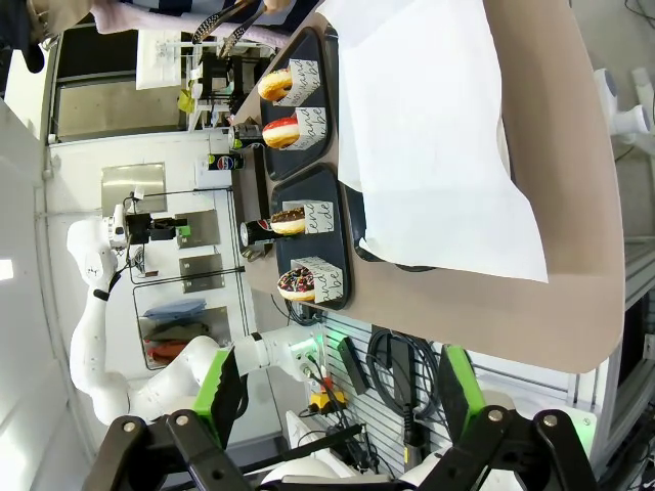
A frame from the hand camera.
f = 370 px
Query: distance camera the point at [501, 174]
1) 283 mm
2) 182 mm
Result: 1
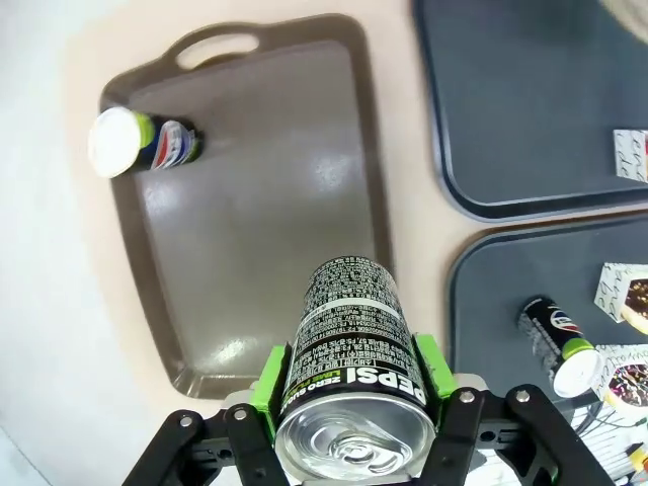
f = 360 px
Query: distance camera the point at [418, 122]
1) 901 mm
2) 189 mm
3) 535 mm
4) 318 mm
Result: 4
